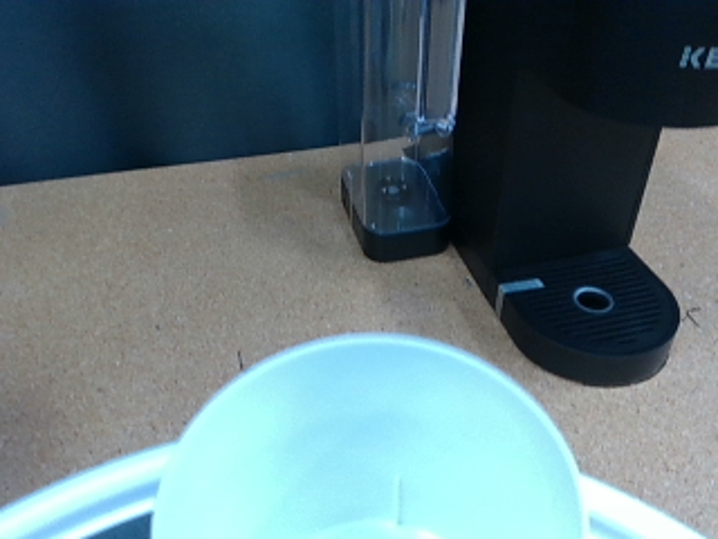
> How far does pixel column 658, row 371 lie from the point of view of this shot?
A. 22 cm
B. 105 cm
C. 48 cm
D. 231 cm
C. 48 cm
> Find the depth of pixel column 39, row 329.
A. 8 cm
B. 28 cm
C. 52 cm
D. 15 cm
C. 52 cm
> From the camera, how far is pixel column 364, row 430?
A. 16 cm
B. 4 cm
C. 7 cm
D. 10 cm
A. 16 cm
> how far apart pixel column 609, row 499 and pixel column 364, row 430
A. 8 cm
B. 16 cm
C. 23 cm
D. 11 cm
A. 8 cm
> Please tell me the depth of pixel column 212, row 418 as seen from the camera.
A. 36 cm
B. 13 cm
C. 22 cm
B. 13 cm
